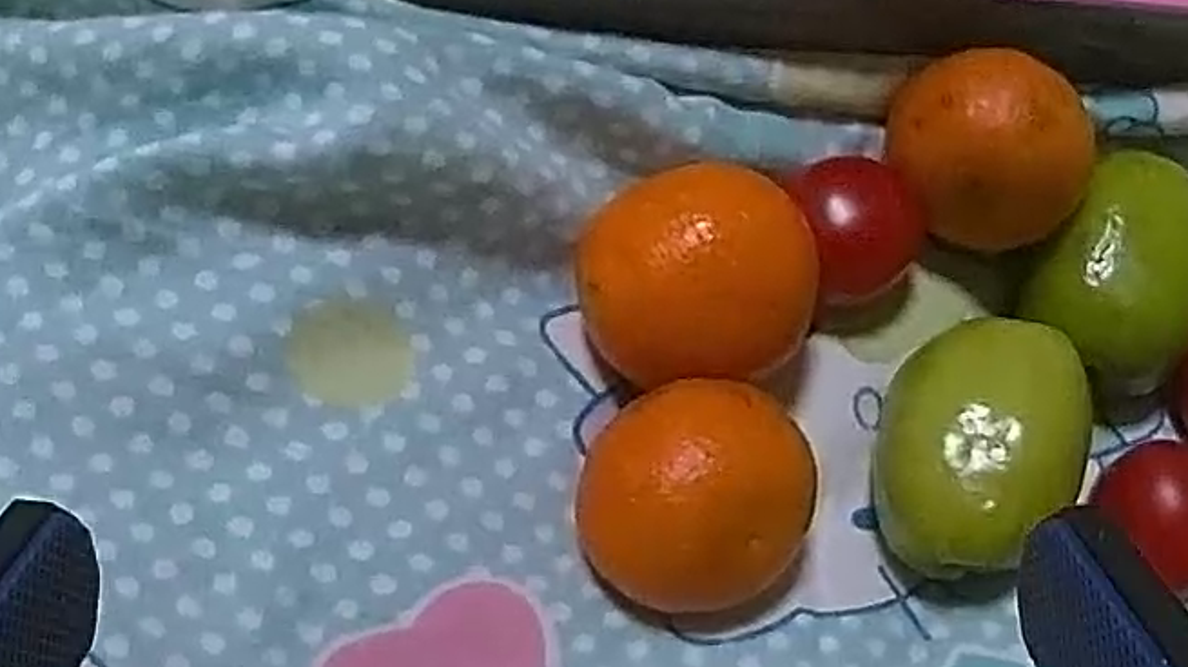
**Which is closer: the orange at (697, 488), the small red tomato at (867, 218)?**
the orange

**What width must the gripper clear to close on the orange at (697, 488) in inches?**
1.5 inches

